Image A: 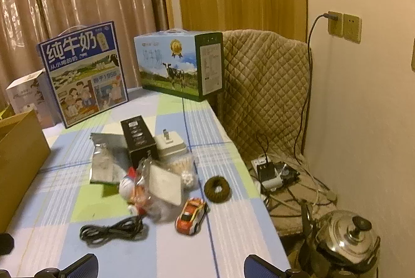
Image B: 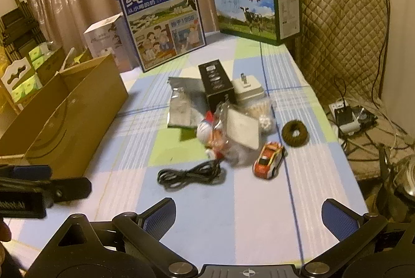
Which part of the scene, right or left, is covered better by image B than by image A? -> left
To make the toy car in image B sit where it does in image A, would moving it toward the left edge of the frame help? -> yes
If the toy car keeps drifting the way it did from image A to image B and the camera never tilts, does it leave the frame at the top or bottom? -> top
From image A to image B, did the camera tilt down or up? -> down
